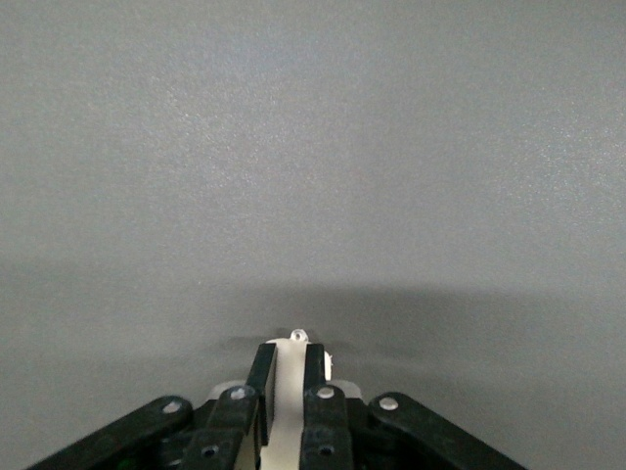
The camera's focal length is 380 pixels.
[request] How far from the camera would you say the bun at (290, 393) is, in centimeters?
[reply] 15.3
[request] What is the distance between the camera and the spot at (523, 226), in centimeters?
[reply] 17.9
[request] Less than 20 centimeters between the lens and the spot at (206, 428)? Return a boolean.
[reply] true
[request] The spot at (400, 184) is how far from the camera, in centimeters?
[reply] 17.7
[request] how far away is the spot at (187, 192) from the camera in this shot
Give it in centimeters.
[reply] 17.6
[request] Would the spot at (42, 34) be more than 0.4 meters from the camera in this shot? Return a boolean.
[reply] false
